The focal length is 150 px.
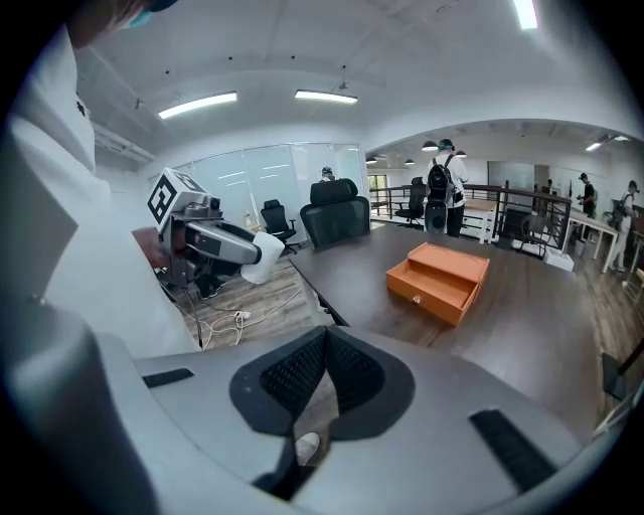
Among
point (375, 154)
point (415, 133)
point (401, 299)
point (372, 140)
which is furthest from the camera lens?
point (375, 154)

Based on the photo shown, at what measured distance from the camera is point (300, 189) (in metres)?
3.45

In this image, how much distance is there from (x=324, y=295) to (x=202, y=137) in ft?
13.32

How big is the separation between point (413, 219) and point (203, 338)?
405.7cm

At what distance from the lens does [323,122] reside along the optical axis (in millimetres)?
3168

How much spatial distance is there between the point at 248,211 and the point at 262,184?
0.68m

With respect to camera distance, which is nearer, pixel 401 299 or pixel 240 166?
pixel 401 299

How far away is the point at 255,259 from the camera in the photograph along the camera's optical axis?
0.17m

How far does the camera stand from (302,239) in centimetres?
367.7

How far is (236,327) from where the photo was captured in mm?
1387

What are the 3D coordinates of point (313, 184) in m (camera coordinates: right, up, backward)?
(-0.077, 0.504, -1.043)

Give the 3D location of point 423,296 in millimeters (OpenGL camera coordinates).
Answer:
(267, -114, -360)

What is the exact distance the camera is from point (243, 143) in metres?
2.65

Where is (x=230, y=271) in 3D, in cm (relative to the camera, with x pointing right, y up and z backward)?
(-14.8, -2.7, -22.0)

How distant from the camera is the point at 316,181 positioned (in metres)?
3.57

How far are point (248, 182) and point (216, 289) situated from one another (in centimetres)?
226.9

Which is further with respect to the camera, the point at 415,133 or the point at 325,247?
the point at 415,133

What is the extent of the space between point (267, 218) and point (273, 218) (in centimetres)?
13.0

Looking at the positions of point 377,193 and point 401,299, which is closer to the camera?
point 401,299

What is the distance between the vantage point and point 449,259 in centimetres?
42.5

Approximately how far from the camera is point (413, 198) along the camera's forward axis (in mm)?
2913

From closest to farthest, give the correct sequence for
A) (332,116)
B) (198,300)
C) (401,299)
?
(401,299), (198,300), (332,116)

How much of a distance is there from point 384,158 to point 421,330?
220.55 inches
